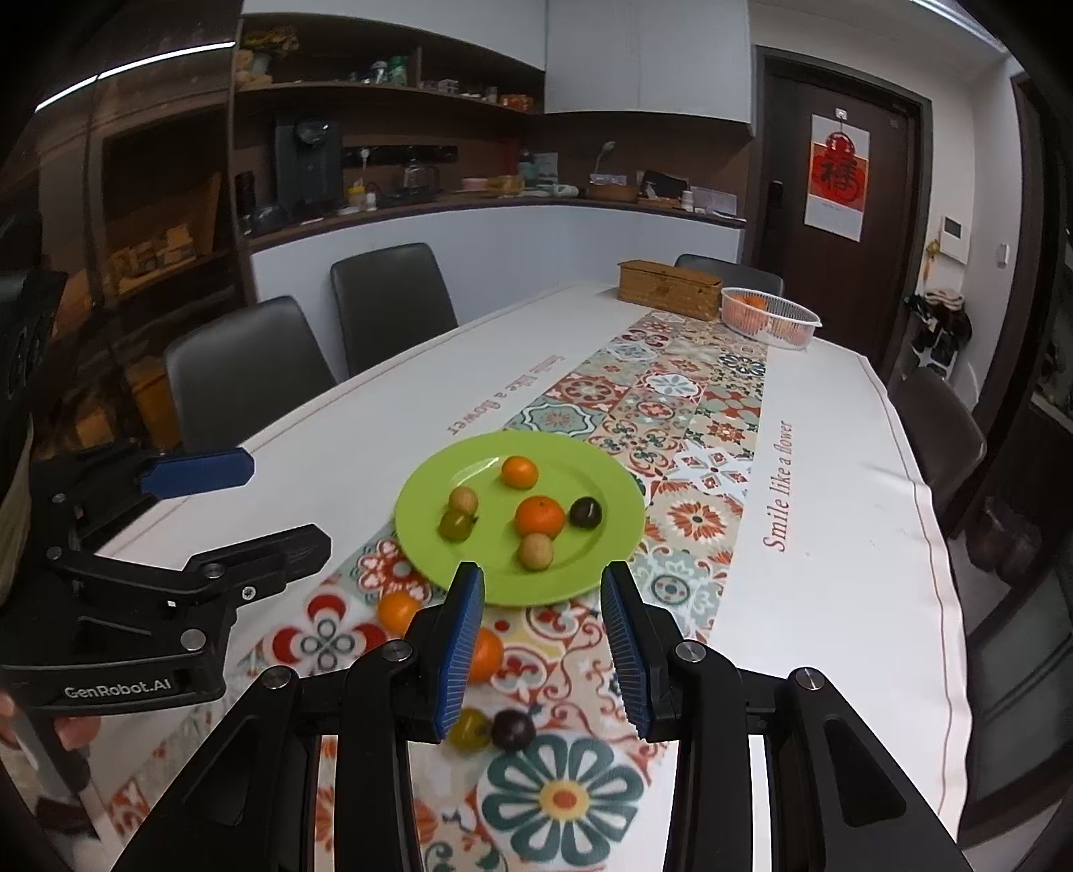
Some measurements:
Input: The wicker box at (672, 289) is the goal; which way does the green fruit at (471, 734) move relative to the camera: farther or closer?
Output: Farther
Input: Which way, up or down in the image, would the orange fruit at (538, 513) have to slide to end up at the wicker box at (672, 289)?
Output: Up
Input: Please say whether the green plate at (571, 467) is too wide for gripper fingers that open to 10 cm.
Output: Yes
Input: Toward the wicker box at (672, 289): must the green fruit at (471, 734) shift left or right in the frame?
Output: Right
Input: Camera-relative depth: does the green fruit at (471, 734) move closer or farther to get to the green plate at (571, 467)?
Output: Farther
